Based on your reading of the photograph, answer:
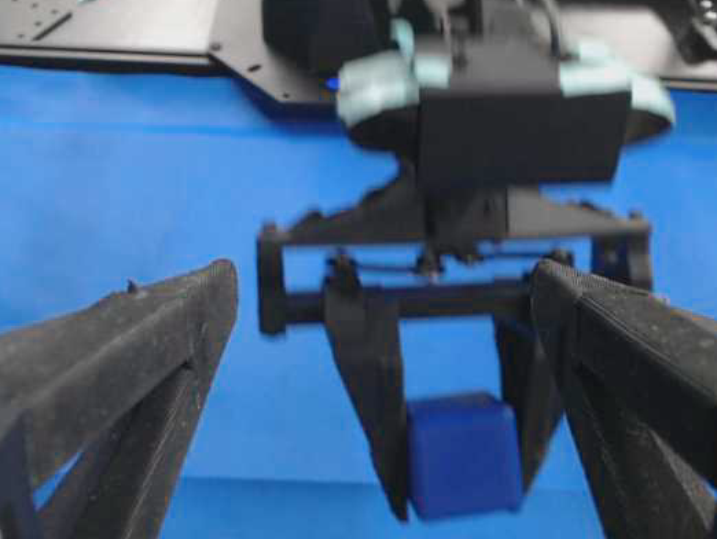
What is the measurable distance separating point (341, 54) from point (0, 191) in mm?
242

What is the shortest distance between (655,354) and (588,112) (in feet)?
0.508

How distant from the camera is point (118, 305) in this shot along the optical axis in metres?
0.131

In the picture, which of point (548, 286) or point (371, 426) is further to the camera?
point (371, 426)

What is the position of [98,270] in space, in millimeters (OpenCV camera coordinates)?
(-153, 0, 517)

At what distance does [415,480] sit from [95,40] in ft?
1.667

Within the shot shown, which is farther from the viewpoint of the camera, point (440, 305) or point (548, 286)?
point (440, 305)

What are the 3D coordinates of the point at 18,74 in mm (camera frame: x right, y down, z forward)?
(-242, -139, 622)

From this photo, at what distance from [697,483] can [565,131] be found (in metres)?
0.146

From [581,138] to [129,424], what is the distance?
16.7 centimetres

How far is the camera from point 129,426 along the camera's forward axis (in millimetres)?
137

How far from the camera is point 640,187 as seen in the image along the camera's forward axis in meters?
0.587

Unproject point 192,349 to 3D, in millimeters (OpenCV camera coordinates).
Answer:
(-27, 13, 142)

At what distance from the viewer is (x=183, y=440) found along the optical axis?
0.141 meters

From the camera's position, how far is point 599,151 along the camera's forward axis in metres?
0.257

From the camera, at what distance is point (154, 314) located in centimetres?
12.7

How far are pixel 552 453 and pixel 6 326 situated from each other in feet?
0.994

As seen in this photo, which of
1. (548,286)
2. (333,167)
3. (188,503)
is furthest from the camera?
(333,167)

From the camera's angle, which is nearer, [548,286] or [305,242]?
[548,286]

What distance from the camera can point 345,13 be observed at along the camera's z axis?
584 mm

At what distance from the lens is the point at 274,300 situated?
295 millimetres

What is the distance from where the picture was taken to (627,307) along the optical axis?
128mm

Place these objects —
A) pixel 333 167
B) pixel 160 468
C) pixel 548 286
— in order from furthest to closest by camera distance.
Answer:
pixel 333 167 → pixel 548 286 → pixel 160 468
